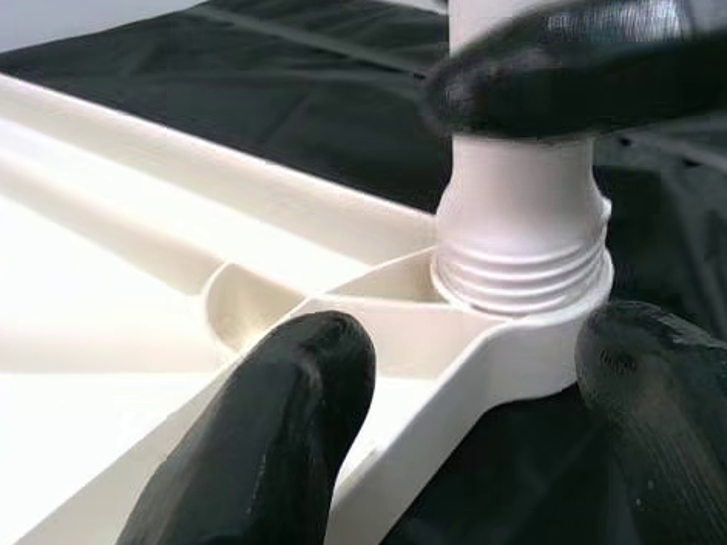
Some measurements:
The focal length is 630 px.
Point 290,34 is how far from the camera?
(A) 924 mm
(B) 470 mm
(B) 470 mm
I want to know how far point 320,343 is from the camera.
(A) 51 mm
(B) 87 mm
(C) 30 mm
(B) 87 mm
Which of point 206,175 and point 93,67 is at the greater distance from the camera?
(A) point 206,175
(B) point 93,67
(B) point 93,67
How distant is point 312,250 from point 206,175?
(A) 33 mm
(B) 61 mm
(B) 61 mm
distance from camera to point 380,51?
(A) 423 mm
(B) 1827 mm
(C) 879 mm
(A) 423 mm
